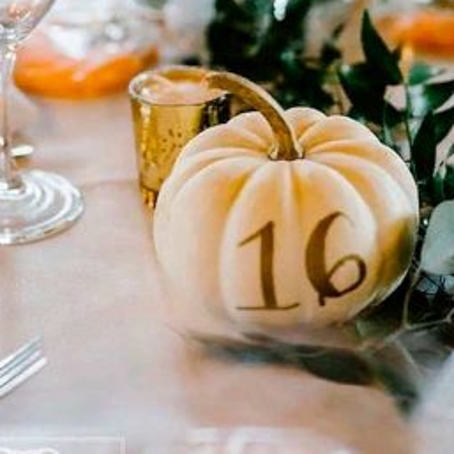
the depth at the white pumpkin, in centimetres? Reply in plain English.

In this image, the depth of the white pumpkin is roughly 100.6 centimetres.

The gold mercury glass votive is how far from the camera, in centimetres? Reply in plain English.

Measured from the camera, the gold mercury glass votive is 115.0 centimetres away.

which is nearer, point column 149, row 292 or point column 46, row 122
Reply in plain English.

Of point column 149, row 292 and point column 46, row 122, nearest the camera position is point column 149, row 292.

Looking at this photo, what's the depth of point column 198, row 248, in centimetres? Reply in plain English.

Along the camera's viewing axis, point column 198, row 248 is 101.4 centimetres out.

